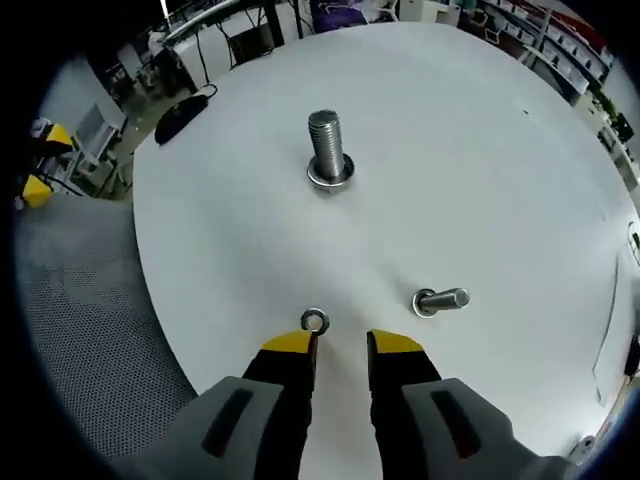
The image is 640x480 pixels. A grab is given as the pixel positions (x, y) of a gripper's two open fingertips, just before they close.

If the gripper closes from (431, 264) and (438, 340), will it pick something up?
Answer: Yes

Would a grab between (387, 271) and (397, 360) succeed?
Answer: No

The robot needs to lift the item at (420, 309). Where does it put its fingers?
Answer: [[426, 260], [447, 343]]

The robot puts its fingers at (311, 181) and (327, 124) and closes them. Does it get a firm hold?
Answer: Yes

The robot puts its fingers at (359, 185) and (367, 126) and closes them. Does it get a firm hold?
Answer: No

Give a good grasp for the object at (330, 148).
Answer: [[298, 154], [358, 144]]

